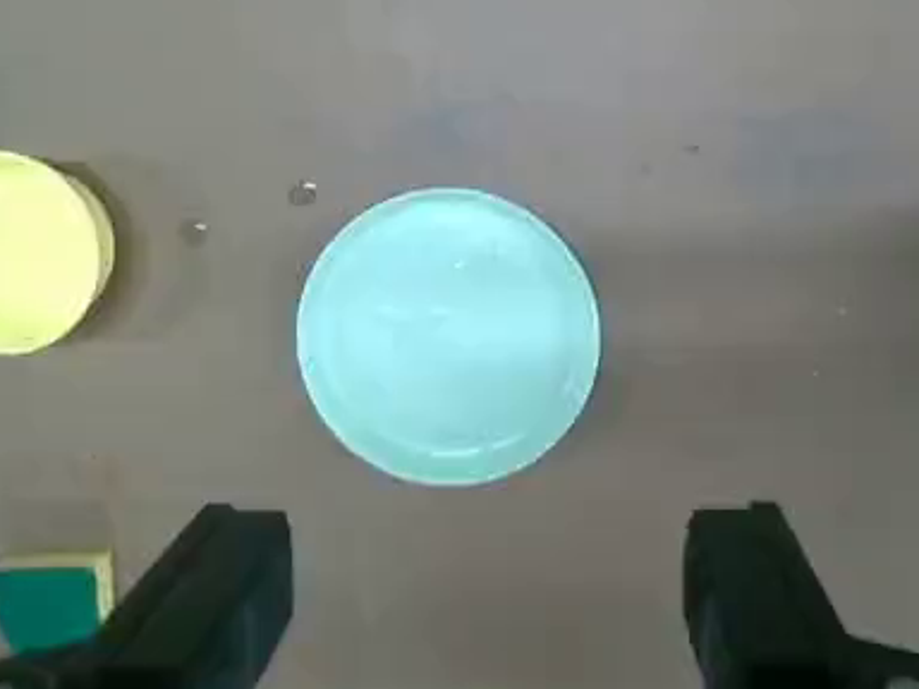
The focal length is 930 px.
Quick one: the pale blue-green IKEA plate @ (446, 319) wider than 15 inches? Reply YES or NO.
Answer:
NO.
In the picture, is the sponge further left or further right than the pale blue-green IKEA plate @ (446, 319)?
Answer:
left
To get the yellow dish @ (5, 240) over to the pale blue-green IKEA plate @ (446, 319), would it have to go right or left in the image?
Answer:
right
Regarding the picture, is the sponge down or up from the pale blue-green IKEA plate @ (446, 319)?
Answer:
down
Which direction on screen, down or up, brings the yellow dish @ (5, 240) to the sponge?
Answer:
down
